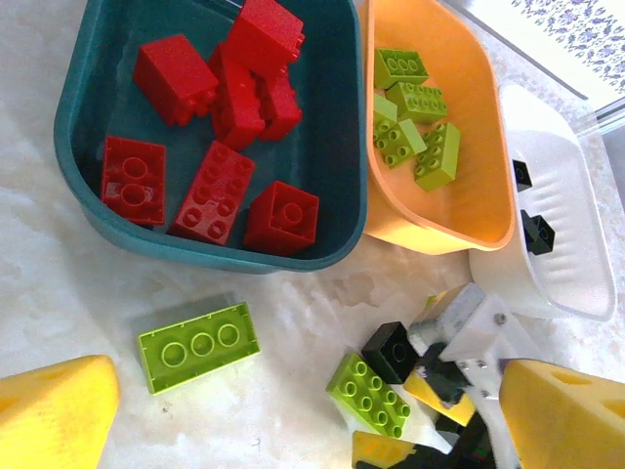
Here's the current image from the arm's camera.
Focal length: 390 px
Horizontally, the upturned lime-green lego at (198,344) is offset from the gripper to the left.
The distance between the lens and the upturned lime-green lego at (198,344) is 21.5cm.
